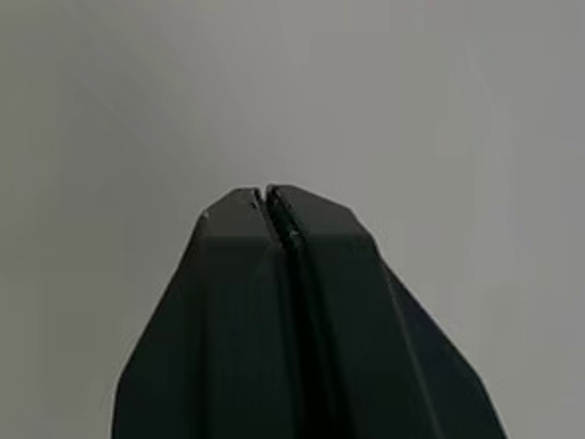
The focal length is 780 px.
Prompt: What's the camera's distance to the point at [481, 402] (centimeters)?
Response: 7 cm, roughly.

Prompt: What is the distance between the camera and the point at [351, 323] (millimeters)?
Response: It's about 70 mm away.

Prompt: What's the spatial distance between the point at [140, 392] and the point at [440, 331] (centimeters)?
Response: Roughly 3 cm in a straight line.

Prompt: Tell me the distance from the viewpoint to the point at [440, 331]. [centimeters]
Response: That's 8 cm.

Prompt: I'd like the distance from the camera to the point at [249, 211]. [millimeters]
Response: Approximately 88 mm.

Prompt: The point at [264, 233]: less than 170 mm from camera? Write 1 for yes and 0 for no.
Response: 1

